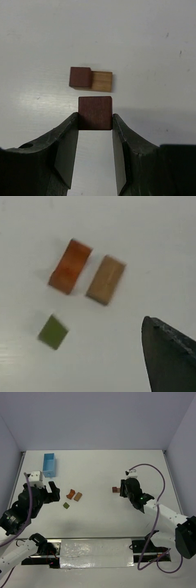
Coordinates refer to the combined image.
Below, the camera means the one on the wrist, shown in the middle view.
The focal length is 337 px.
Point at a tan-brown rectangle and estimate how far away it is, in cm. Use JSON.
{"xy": [104, 279], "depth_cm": 42.2}
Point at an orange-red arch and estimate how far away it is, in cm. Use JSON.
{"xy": [70, 265], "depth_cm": 42.2}
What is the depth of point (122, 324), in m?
0.423
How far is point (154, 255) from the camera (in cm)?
45.9
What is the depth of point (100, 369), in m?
0.403
